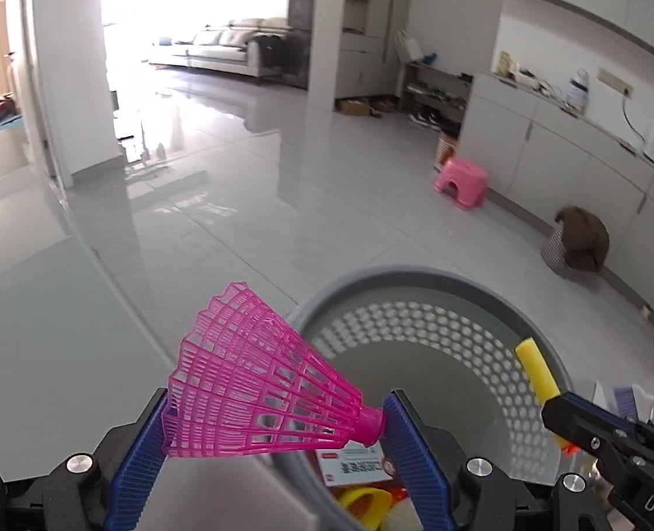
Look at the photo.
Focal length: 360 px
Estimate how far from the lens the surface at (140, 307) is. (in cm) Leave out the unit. 116.0
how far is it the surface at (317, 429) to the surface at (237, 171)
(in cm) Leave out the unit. 213.8
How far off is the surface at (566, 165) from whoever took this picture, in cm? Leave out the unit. 176.6
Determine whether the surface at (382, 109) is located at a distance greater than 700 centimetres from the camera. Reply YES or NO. NO
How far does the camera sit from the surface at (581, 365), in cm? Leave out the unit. 124.6
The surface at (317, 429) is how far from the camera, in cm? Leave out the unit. 10.7
